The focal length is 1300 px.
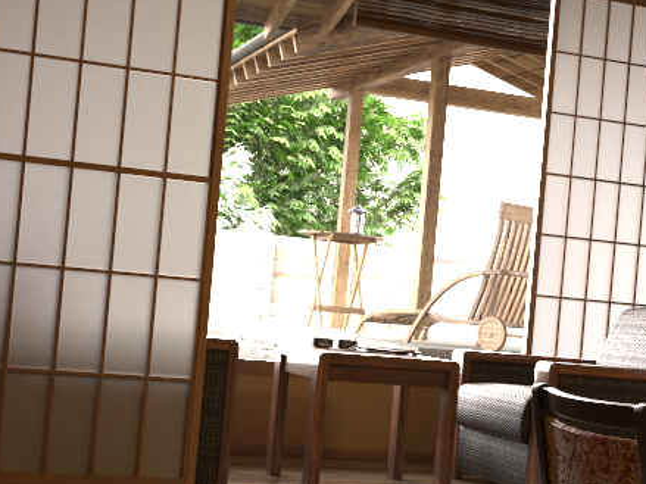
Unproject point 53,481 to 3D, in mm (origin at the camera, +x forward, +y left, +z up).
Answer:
(3704, 760, -679)

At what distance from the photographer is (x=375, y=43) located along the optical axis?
8.17m

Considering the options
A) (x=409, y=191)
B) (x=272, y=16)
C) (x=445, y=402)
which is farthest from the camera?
(x=409, y=191)

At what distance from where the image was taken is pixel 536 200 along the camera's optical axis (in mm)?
6064

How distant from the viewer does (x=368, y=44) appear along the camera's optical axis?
8.15 m

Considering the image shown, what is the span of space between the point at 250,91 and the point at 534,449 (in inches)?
231

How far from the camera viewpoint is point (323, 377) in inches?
178

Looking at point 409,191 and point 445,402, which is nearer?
point 445,402

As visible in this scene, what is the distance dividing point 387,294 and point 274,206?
264 inches

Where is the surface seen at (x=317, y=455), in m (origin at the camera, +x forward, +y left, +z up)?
(4.51, 0.02, -0.74)

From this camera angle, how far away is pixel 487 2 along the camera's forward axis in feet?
19.9

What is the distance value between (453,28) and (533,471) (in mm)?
2274

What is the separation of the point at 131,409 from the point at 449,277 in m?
6.51

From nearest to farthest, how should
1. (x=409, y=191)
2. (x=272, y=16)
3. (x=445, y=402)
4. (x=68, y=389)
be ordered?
1. (x=445, y=402)
2. (x=68, y=389)
3. (x=272, y=16)
4. (x=409, y=191)

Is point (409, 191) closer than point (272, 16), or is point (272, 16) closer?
point (272, 16)

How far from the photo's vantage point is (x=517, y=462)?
474 centimetres

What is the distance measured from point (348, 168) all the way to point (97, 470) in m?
4.71

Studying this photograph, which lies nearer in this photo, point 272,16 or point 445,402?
point 445,402

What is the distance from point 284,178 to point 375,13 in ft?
43.7

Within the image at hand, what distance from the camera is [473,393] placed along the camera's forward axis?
510 cm

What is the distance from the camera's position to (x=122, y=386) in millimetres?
6400

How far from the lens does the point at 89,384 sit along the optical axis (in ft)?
21.0

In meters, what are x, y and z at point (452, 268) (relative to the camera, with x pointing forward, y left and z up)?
(12.52, -1.25, -0.26)
